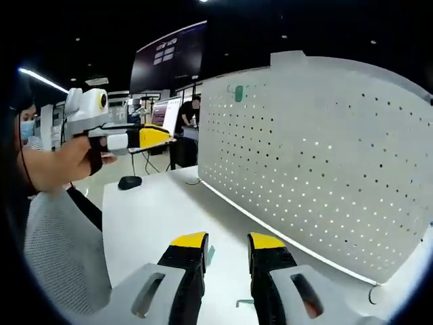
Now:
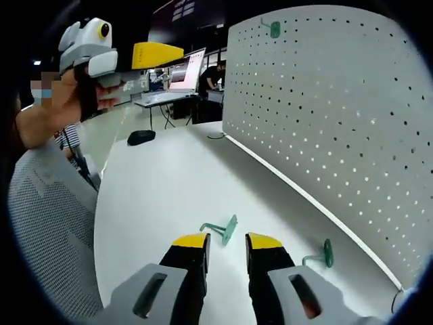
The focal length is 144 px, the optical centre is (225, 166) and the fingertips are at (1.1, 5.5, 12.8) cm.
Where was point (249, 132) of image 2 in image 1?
[224, 177]
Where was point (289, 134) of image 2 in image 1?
[259, 177]
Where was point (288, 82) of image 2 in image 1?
[256, 134]
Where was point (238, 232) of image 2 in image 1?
[215, 261]
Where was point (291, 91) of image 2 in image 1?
[260, 141]
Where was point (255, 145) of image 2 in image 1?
[229, 187]
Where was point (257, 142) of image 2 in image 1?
[232, 185]
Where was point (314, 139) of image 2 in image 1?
[282, 180]
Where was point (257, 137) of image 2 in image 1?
[231, 181]
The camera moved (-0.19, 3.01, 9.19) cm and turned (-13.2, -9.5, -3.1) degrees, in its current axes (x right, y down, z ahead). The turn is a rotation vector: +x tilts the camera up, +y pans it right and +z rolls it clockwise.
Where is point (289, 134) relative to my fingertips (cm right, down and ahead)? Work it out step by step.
Same point in image 1: (259, 177)
Lens distortion: too large to triangulate
Depth by eye ≈ 24.8 cm
Right of the camera ≈ 12.1 cm
Down from the camera ≈ -6.0 cm
Offset = (right, down, depth) - fingertips = (12.1, -6.0, 24.8) - (1.1, 5.5, 12.8) = (11.0, -11.5, 12.0) cm
If I closed now, would that point be between the fingertips? no
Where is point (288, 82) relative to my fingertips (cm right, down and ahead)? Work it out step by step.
Same point in image 1: (256, 134)
Lens distortion: too large to triangulate
Depth by eye ≈ 21.1 cm
Right of the camera ≈ 11.6 cm
Down from the camera ≈ -15.4 cm
Offset = (right, down, depth) - fingertips = (11.6, -15.4, 21.1) - (1.1, 5.5, 12.8) = (10.5, -20.9, 8.3) cm
If I closed now, would that point be between the fingertips? no
